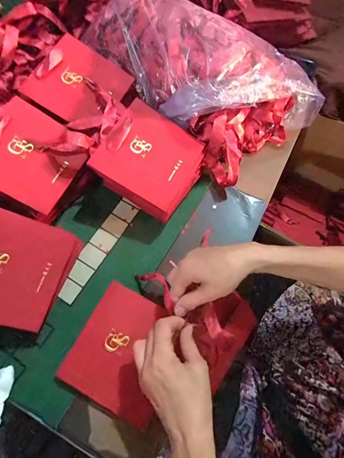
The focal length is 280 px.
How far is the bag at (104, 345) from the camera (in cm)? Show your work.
Opposite edges: (157, 304), (97, 404)
Real span ≈ 16.5 cm
Apparent span = √((157 − 97)² + (404 − 304)²) = 117 px
Distance = focal length × real span ÷ apparent span = 280 × 16.5 ÷ 117 = 39.5 cm
